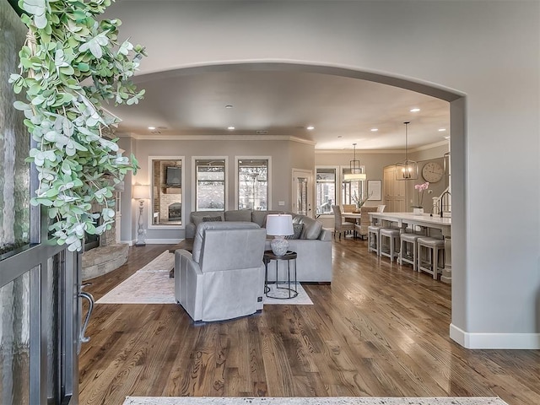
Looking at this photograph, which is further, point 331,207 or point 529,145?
point 331,207

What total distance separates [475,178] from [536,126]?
669 millimetres

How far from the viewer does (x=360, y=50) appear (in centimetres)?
265

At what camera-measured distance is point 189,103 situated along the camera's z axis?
552cm

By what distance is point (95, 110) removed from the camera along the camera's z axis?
82 cm

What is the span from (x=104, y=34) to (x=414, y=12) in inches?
109

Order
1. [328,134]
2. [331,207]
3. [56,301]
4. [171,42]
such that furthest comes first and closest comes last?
1. [331,207]
2. [328,134]
3. [171,42]
4. [56,301]

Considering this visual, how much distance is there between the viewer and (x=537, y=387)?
210 centimetres

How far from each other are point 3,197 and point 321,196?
10579 mm

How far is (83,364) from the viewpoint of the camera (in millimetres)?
2340

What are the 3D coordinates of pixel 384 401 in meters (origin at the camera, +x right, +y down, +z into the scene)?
(0.71, 1.23, 1.94)

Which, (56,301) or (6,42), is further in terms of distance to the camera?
(56,301)

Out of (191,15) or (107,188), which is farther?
(191,15)

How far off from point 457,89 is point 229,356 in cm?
292

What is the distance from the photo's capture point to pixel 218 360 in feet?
7.93

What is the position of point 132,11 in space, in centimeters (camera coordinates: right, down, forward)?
(-111, -155, 253)

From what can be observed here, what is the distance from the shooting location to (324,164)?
11.0 metres

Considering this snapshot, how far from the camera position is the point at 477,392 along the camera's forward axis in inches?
80.1

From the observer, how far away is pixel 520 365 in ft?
7.76

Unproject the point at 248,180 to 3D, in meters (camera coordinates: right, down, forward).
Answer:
(-0.59, -0.59, 8.55)

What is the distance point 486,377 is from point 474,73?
7.86ft

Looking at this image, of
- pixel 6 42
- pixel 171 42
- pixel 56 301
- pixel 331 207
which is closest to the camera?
pixel 6 42

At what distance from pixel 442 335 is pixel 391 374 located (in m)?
0.97
